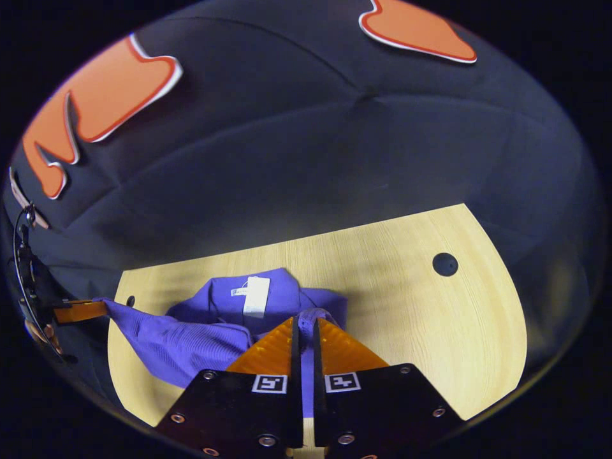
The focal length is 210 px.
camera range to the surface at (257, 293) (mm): 364
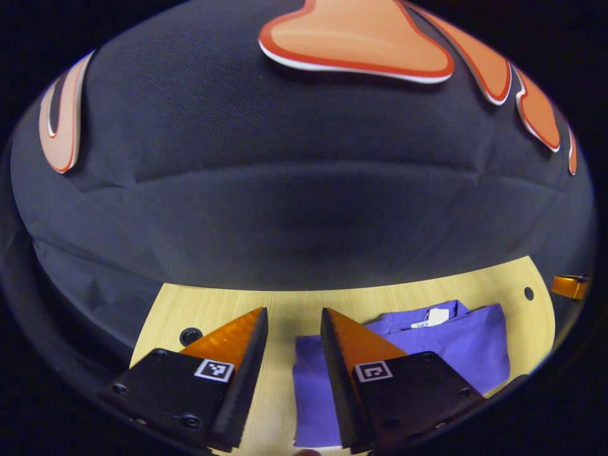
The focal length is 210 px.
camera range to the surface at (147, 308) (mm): 457
